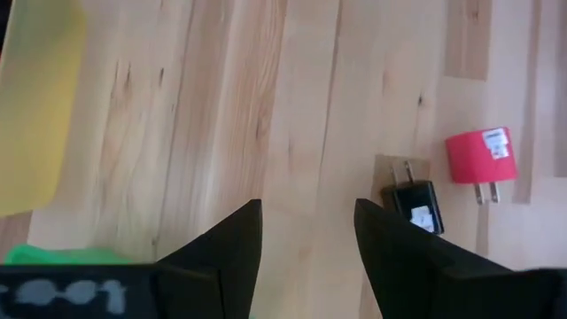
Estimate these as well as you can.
| the black adapter sideways correction (meters; use signs: + is right) | 0.08 |
| remaining gripper advance to the pink charger (meters) | 0.10 |
| lateral correction for the yellow bin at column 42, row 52 | left |
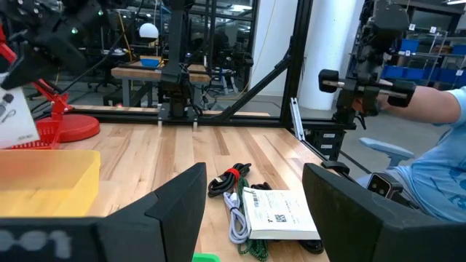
| the box at column 49, row 177 sideways correction (meters; positive means right) | -0.31 |
| remaining gripper advance to the box at column 49, row 177 (meters) | 0.23 |
